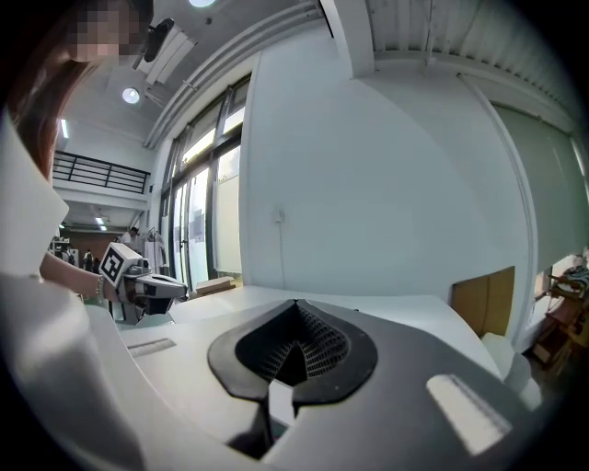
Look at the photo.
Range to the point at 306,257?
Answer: 35.0 inches.
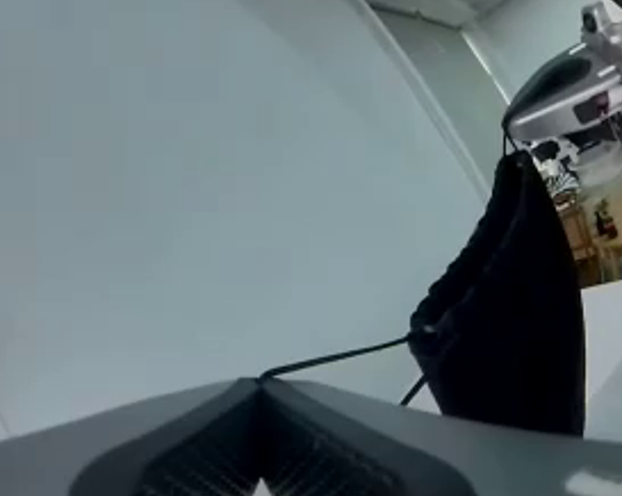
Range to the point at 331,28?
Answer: 52.6 inches.
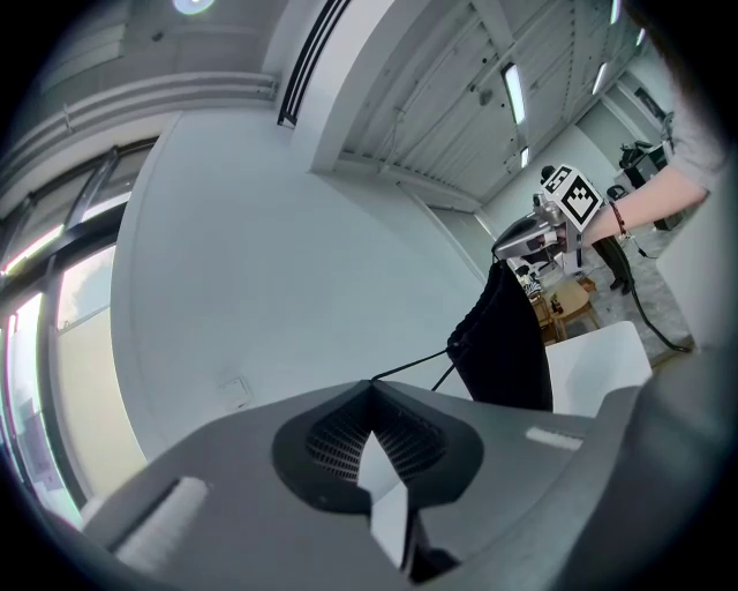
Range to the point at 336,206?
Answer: 41.6 inches.
